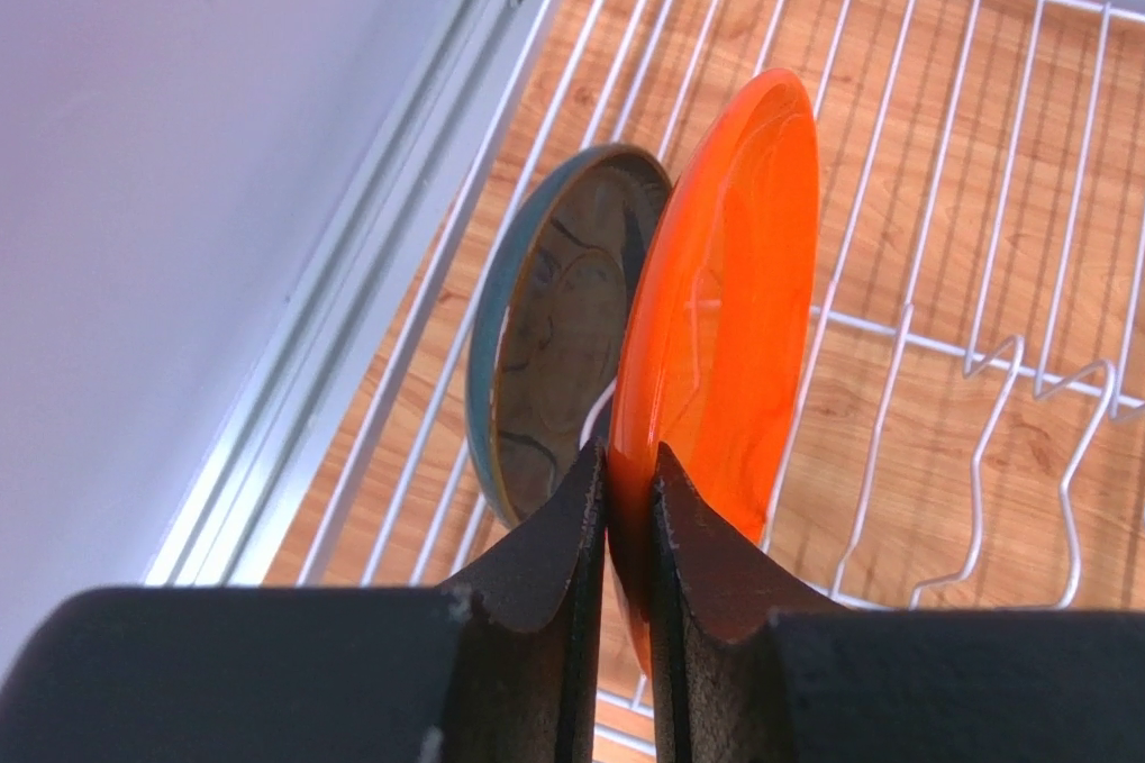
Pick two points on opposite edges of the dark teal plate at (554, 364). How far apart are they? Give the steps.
Physical size ≈ 11.4 cm
Opposite edges: (494, 513), (603, 145)
Size in the image = √((603 − 494)² + (513 − 145)²) = 384 px
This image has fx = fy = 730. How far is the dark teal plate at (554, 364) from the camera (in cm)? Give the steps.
Depth = focal length × physical size / size in the image = 730 × 11.4 / 384 = 21.7 cm
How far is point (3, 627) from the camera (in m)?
0.275
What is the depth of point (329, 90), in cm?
35.1
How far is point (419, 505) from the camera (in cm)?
31.2
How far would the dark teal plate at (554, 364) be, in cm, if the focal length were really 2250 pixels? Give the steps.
Depth = focal length × physical size / size in the image = 2250 × 11.4 / 384 = 66.8 cm
